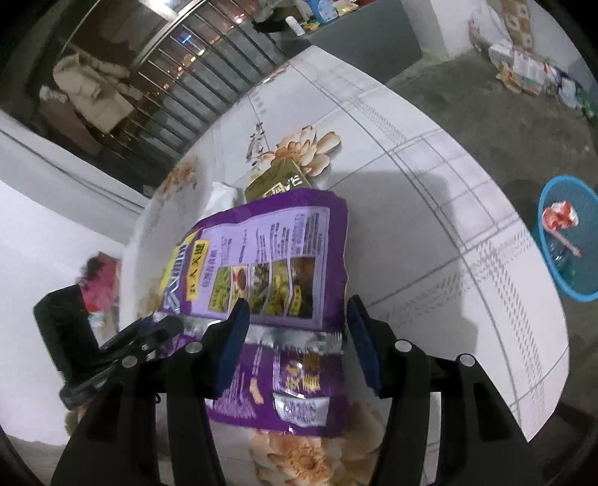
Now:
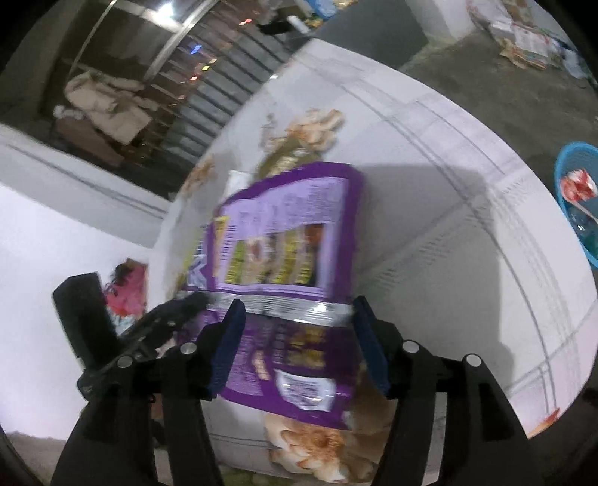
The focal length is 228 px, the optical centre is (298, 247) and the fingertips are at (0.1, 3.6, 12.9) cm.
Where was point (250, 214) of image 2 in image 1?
[235, 240]
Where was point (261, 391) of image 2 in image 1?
[255, 414]
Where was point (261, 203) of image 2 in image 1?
[246, 230]
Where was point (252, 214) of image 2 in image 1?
[237, 241]
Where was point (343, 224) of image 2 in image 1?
[334, 260]
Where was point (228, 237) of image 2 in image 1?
[209, 263]
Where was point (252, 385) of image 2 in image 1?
[246, 409]
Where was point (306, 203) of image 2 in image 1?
[295, 235]
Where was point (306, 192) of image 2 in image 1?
[295, 223]
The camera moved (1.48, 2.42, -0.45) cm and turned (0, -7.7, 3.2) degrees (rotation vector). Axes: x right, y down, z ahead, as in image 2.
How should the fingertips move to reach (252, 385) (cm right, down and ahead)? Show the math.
Match in image 1: (246, 409)
Lens distortion: too large to triangulate
Depth ≈ 11.4 cm
Right of the camera ≈ -2.7 cm
Down from the camera ≈ 8.1 cm
Offset = (right, down, depth) - fingertips = (-2.7, 8.1, 11.4) - (0.1, 3.6, 12.9) = (-2.8, 4.5, -1.5) cm
Is that point where the fingertips would close? no
